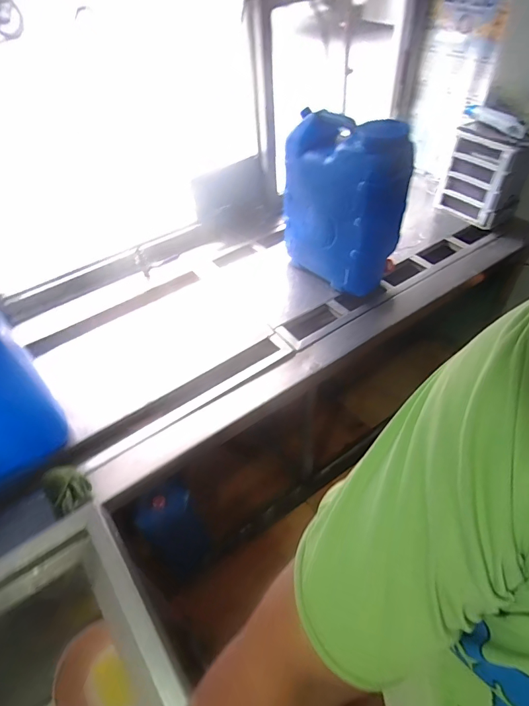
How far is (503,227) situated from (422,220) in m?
0.293

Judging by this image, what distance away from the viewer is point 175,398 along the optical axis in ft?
3.584

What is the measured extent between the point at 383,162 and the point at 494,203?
72.8 cm

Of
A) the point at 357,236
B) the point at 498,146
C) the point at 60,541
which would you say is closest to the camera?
the point at 60,541

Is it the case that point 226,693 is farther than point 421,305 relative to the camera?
No

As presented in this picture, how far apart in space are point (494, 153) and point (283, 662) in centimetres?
169.1

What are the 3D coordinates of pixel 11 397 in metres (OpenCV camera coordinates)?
(-0.523, 0.093, 0.873)

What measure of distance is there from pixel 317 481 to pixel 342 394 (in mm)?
418

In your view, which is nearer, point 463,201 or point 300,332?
point 300,332

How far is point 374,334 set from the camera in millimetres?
1212

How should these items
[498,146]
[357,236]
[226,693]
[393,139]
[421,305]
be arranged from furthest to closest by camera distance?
[498,146], [421,305], [357,236], [393,139], [226,693]

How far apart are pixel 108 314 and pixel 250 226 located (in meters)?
0.657

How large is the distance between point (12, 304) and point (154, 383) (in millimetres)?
507

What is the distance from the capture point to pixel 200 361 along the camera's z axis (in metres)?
1.528

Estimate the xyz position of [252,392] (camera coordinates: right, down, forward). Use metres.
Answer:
(-0.029, 0.101, 1.056)

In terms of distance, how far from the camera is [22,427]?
0.902 metres

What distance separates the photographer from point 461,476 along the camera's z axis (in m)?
0.187

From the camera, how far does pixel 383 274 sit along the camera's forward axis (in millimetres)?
1317

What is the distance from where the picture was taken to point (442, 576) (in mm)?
199

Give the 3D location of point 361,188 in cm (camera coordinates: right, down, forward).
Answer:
(23.5, -39.8, 103.6)

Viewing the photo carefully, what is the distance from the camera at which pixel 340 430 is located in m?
1.873

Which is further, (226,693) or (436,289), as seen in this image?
(436,289)

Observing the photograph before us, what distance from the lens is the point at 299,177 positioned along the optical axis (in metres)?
1.171
